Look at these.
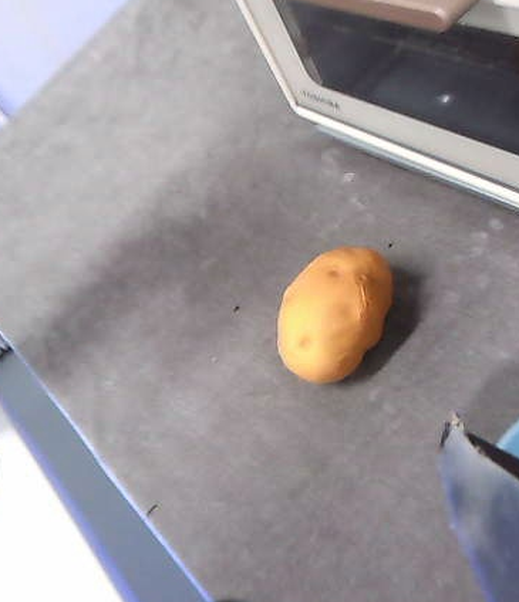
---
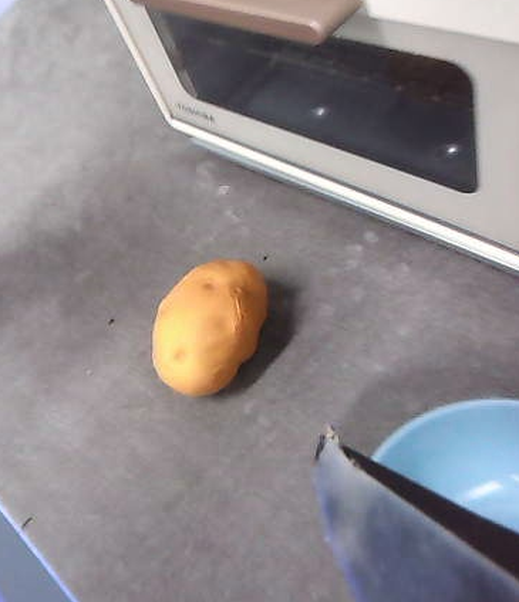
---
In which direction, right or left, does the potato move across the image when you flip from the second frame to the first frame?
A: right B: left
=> A
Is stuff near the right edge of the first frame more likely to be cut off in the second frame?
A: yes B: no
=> B
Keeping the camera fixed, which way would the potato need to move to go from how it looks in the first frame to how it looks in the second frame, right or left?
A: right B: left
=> B
